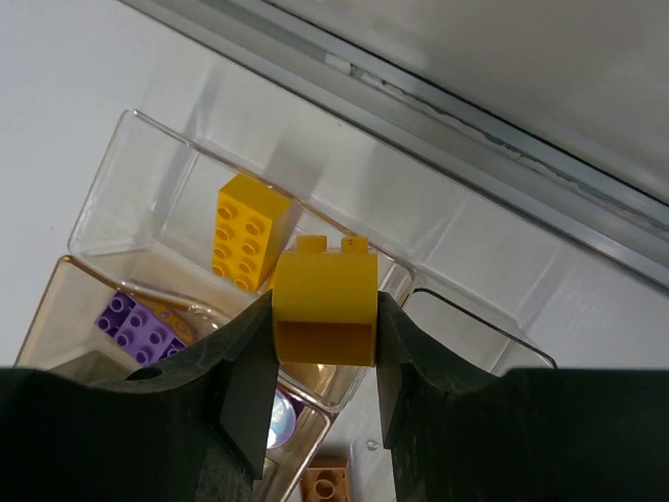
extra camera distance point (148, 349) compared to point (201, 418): 18.2 centimetres
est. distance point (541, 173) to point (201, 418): 26.4 centimetres
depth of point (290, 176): 24.9 centimetres
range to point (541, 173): 26.7 centimetres
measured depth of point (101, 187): 26.4 centimetres
